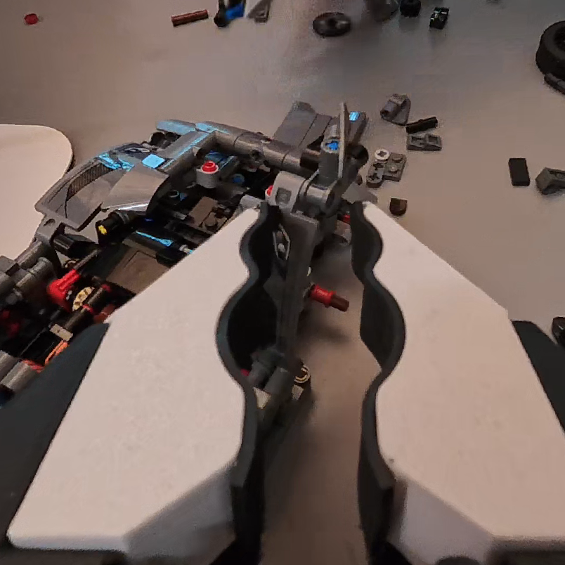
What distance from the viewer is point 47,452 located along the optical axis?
7.5 centimetres

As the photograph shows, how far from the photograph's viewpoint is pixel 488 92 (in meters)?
0.306

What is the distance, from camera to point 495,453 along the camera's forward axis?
0.071 metres

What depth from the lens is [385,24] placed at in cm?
34.9

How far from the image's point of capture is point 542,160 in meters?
0.274

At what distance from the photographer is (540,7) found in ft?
1.126

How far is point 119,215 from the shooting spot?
8.66 inches
